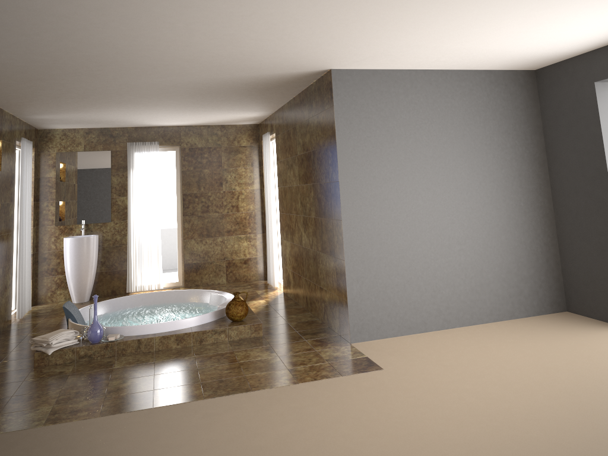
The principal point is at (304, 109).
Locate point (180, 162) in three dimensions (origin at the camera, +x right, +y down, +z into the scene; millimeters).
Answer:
(-1987, 851, 8237)

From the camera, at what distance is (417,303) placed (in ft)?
15.6

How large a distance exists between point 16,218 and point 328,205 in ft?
15.7

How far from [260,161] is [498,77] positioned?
14.1 feet

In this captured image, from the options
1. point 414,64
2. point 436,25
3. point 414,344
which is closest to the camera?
point 436,25

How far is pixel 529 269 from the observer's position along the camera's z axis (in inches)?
202

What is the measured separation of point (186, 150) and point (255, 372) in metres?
4.68

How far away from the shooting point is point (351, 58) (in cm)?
458

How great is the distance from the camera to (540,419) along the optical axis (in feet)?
9.59

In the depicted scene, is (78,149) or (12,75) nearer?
(12,75)

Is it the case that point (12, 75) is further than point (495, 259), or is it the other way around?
point (495, 259)

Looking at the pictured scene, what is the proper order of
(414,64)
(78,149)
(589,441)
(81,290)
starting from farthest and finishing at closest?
(78,149)
(81,290)
(414,64)
(589,441)

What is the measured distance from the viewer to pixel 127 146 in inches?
312

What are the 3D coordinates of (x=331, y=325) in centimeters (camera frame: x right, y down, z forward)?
(27, 213, 506)

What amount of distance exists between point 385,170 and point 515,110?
1644mm

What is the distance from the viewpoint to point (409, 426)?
294 cm

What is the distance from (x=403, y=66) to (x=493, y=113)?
1.15 m

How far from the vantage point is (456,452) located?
262 cm

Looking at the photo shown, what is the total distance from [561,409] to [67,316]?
4563 mm

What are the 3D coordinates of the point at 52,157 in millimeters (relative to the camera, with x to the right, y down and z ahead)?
(-3744, 710, 7641)

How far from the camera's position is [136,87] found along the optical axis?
17.2 ft

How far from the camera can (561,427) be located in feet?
9.25

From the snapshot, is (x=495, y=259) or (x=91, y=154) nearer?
(x=495, y=259)
